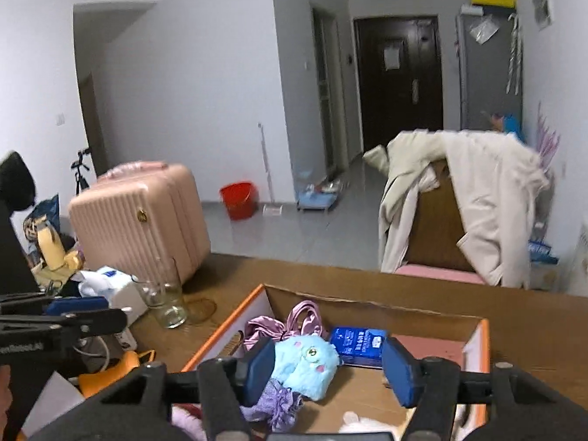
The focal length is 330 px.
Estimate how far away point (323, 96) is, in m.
3.30
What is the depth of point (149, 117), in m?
2.87
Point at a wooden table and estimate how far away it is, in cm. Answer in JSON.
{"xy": [568, 345], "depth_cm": 39.4}
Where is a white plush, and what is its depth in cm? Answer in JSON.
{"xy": [366, 425], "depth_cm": 29.7}
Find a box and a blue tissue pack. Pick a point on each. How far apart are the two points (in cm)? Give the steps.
Box: at (482, 341), depth ≈ 35.2 cm
Blue tissue pack: at (358, 344), depth ≈ 42.5 cm
Difference in the image plane ≈ 14.5 cm
Depth difference = 42.5 - 35.2 = 7.3 cm
Total distance = √(difference in the image plane² + depth difference²) = √(14.5² + 7.3²) = 16.2 cm
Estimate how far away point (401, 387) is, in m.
0.10
